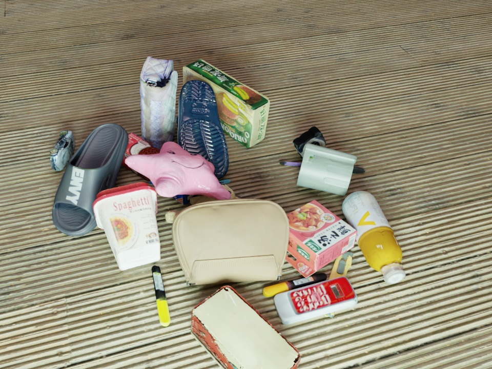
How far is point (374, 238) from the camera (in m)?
0.839
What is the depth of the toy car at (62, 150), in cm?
103.7
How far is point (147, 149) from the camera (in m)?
0.972
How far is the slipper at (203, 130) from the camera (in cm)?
104.7
